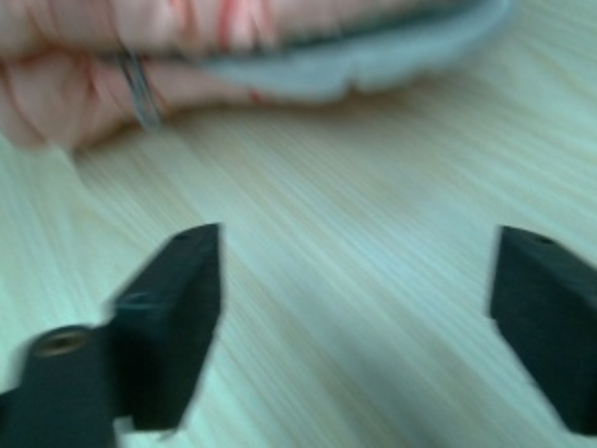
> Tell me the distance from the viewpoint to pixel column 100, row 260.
0.167 m
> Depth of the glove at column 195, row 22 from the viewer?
0.148 m
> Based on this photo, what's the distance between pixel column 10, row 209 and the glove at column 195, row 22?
0.115 m
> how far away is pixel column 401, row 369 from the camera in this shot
0.128 m
